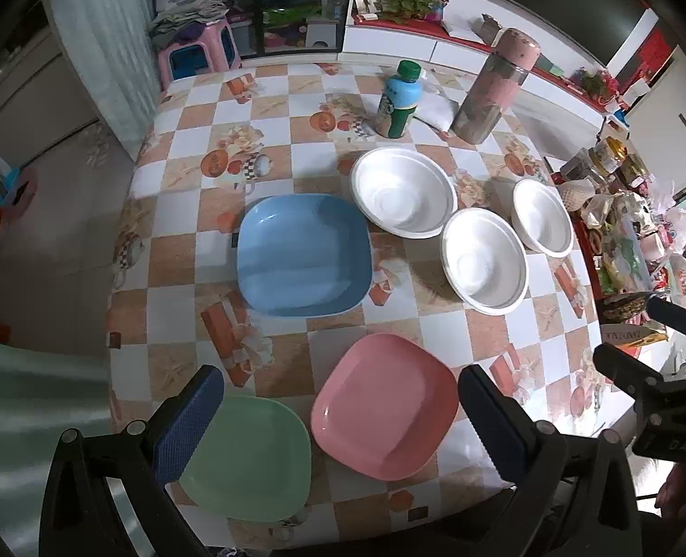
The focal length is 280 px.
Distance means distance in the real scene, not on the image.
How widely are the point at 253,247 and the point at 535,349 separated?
38.6 cm

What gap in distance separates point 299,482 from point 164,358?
19.3 centimetres

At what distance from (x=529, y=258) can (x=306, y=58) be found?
1591 millimetres

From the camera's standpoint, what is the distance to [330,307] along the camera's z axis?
0.282m

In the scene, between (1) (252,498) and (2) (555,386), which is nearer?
(1) (252,498)

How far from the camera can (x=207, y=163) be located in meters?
0.330

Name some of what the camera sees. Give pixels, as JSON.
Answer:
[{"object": "potted plant", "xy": [401, 0]}, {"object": "white-and-red cabinet", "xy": [442, 46]}]

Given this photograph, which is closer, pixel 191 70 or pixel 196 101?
pixel 196 101

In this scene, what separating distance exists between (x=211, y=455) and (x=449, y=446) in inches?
10.29

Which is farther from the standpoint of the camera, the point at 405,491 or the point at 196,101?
the point at 196,101

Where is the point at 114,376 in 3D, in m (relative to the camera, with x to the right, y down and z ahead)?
(-0.266, 0.112, 0.228)

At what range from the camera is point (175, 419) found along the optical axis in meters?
0.066

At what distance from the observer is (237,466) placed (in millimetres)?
222

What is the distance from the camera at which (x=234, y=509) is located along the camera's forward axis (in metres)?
0.193

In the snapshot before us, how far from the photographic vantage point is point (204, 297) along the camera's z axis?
27.9 cm

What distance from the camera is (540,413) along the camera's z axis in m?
0.280

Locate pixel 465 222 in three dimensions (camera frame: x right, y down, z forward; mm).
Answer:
(146, -69, 308)

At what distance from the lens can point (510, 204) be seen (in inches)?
14.83
